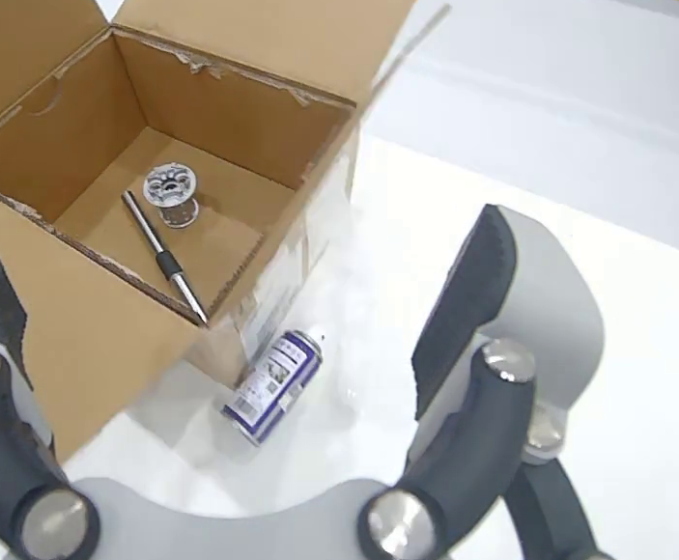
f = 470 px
If I'm looking through this camera, how far away is the small silvery spool at <172, 188>? No need to be exact. Reply in plain English. -> It's about 471 mm away.
What's the distance to the spot at <258, 170> from the camera position? No need to be exact. Reply in plain English. -> The spot at <258, 170> sits about 531 mm away.
Which one is closer up, the small blue-and-white can at <274, 379> or the spot at <227, 318>? Reply in plain English. -> the spot at <227, 318>
In terms of depth, which comes first from the camera: the slim metal rod at <163, 259> or the spot at <290, 256>? Reply in plain English. -> The nearer one is the spot at <290, 256>.
From where the camera stands, is the spot at <628, 169> or the spot at <157, 266> closer? Reply in plain English. -> Going with the spot at <157, 266>.
Give me the depth of the spot at <335, 197>. No need to be exact. Reply in plain English. -> Roughly 453 mm from the viewpoint.
